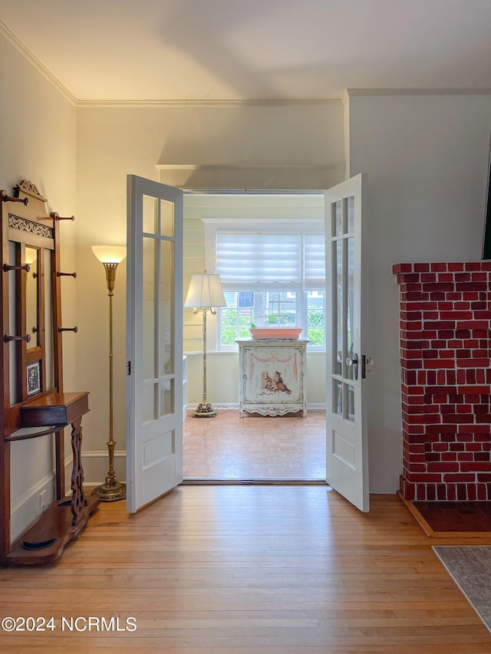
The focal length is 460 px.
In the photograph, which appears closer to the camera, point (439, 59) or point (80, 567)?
point (80, 567)

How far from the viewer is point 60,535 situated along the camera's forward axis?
268 cm

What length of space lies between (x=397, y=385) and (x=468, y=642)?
1.77 meters

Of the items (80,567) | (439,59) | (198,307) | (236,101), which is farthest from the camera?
(198,307)

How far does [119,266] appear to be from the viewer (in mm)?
3652

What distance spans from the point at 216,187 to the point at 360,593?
2.90m

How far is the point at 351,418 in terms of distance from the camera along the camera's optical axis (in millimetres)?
3266

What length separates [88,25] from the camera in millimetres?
2629

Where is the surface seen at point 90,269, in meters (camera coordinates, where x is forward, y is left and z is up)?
(3.64, 1.23, 0.46)

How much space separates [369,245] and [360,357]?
90 centimetres

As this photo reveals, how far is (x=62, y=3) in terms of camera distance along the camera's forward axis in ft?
7.95

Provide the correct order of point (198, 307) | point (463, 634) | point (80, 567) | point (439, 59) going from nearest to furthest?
point (463, 634) → point (80, 567) → point (439, 59) → point (198, 307)

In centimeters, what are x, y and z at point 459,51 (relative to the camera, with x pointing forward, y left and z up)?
(290, -136, 174)

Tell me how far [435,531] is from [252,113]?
128 inches

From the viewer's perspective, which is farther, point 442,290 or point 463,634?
point 442,290

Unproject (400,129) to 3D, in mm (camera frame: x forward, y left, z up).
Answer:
(3443, -1164, 1477)

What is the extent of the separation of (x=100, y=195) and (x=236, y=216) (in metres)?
3.09

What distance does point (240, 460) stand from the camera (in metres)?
4.18

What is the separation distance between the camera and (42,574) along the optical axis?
8.04ft

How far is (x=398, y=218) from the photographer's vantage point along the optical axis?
3443 millimetres

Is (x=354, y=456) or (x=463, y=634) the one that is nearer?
(x=463, y=634)

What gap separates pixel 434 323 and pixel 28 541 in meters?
2.95

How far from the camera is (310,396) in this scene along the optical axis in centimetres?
640
